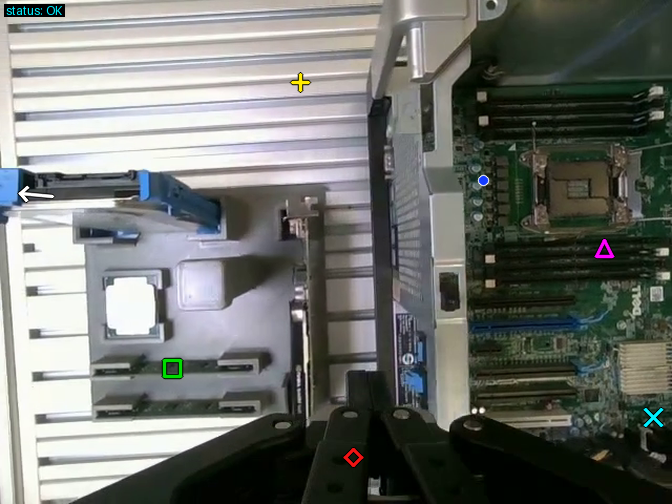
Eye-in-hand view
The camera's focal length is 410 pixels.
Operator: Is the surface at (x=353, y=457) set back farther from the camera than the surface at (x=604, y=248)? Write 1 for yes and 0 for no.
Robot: 0
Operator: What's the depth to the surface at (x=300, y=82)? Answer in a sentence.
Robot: Measured from the camera, the surface at (x=300, y=82) is 37.7 centimetres away.
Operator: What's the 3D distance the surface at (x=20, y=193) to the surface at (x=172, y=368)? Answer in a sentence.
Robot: The real-world distance between the surface at (x=20, y=193) and the surface at (x=172, y=368) is approximately 19.7 centimetres.
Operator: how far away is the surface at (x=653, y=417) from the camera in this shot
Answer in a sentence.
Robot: Relative to the camera, the surface at (x=653, y=417) sits at a depth of 36.1 centimetres.
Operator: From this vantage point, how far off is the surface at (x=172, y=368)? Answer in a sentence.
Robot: The surface at (x=172, y=368) has a depth from the camera of 36.2 centimetres.
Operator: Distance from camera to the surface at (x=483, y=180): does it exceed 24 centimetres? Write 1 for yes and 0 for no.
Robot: 1
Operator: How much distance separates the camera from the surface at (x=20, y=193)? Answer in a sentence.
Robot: The estimated depth of the surface at (x=20, y=193) from the camera is 21.9 centimetres.
